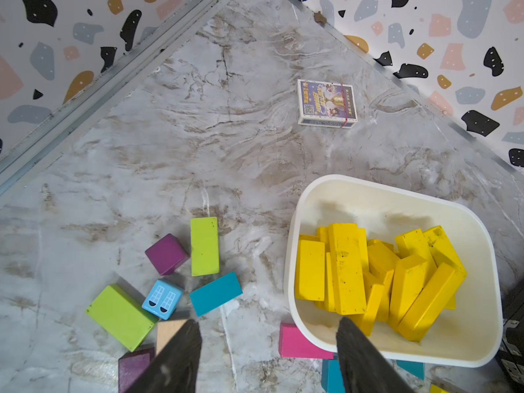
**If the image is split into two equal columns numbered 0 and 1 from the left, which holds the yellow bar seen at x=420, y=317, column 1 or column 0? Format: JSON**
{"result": "column 1"}

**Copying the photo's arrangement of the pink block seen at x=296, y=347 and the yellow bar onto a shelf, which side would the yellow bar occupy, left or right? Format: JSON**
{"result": "right"}

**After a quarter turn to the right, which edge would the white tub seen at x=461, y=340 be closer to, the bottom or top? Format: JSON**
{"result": "bottom"}

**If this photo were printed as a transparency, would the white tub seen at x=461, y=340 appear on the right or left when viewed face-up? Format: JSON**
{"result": "right"}

